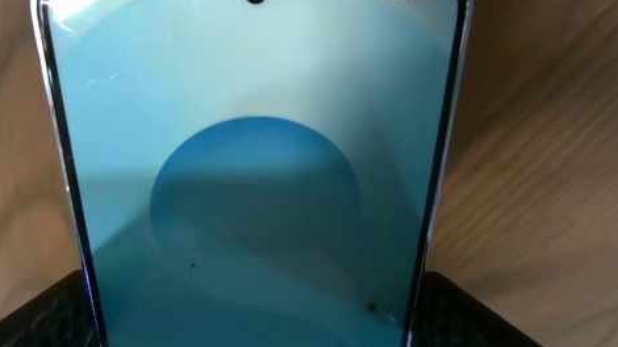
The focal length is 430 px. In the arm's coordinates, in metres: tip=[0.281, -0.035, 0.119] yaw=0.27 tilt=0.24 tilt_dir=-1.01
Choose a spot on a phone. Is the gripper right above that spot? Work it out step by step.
Phone: at (251, 72)
Where the gripper would land: (246, 299)
Gap right in the image ~ 0.002 m
Gap up in the image ~ 0.050 m
Image right, in the arm's axes = (cos(yaw), sin(yaw)) = (cos(0.27), sin(0.27)) = (0.964, 0.267)
Image up, in the arm's axes = (-sin(yaw), cos(yaw)) = (-0.267, 0.964)
Move = gap right * image right + gap up * image up = 0.002 * (0.964, 0.267) + 0.050 * (-0.267, 0.964) = (-0.011, 0.049) m
Target = tip + move = (0.281, -0.035) + (-0.011, 0.049) = (0.270, 0.014) m
Length of the move = sqrt((-0.011)**2 + 0.049**2) = 0.050 m
Lined up (within 0.02 m)? 0.050 >= 0.02, so no
